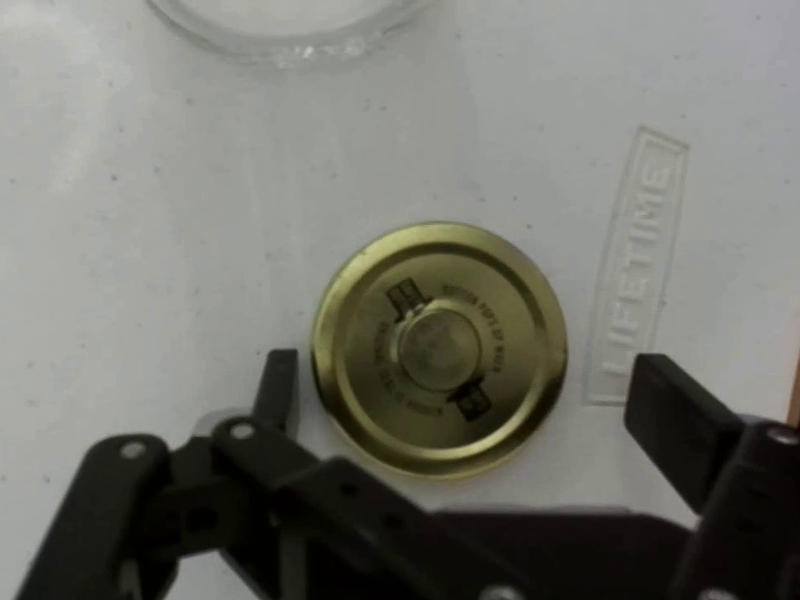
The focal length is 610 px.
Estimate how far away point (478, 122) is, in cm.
16.5
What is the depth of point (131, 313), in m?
0.159
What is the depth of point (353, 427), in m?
0.157
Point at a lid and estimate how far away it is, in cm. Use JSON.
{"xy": [439, 334], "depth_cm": 15.7}
